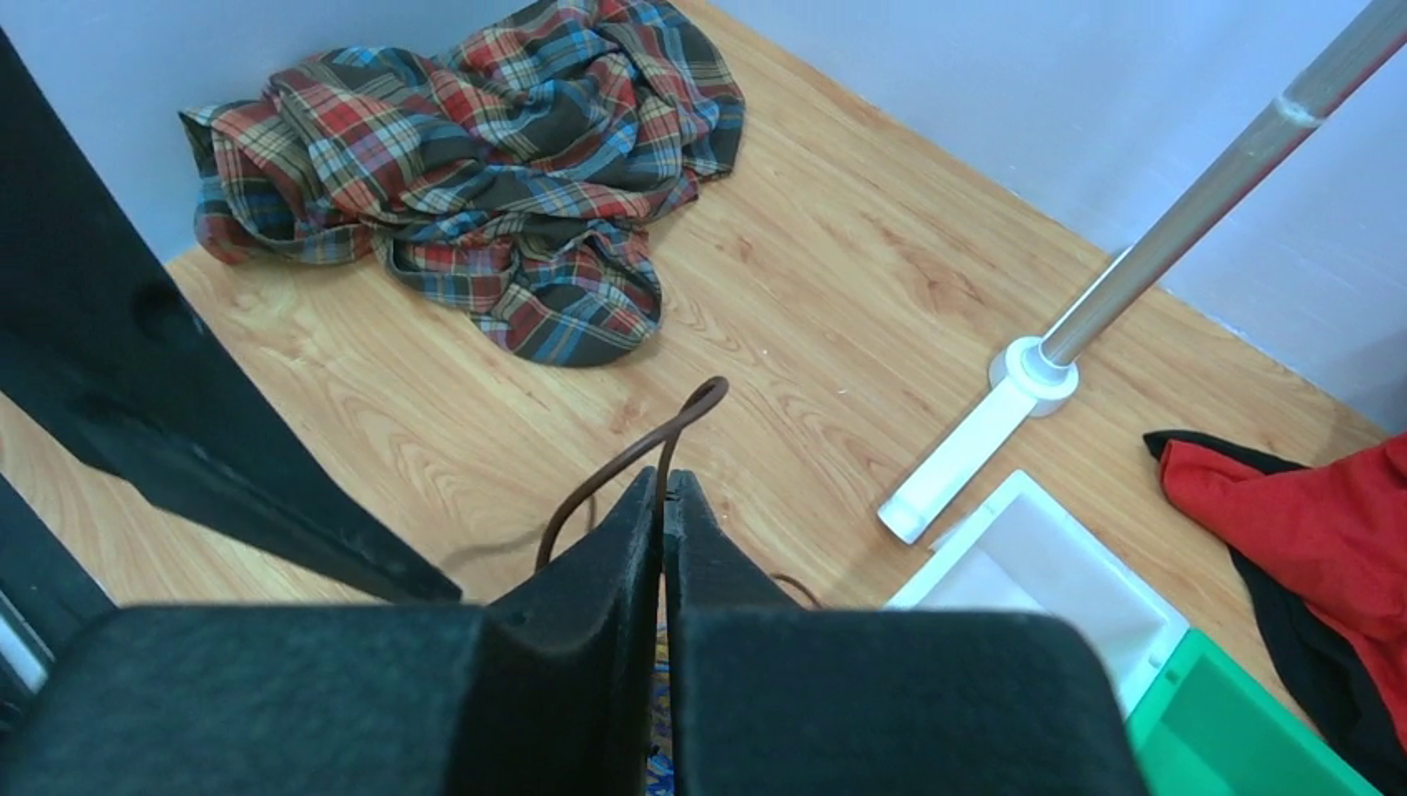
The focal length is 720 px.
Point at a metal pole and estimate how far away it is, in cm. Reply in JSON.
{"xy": [1369, 40], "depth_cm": 29.7}
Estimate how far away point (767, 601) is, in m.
0.080
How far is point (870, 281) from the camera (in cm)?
58.4
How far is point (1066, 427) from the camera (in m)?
0.538
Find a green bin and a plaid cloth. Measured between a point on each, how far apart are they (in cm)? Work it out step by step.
Green bin: at (1223, 745), depth ≈ 40.5 cm
Plaid cloth: at (485, 161), depth ≈ 51.7 cm
Difference in the image plane ≈ 58.7 cm
Depth difference = 51.7 - 40.5 = 11.2 cm
Total distance = √(difference in the image plane² + depth difference²) = √(58.7² + 11.2²) = 59.8 cm
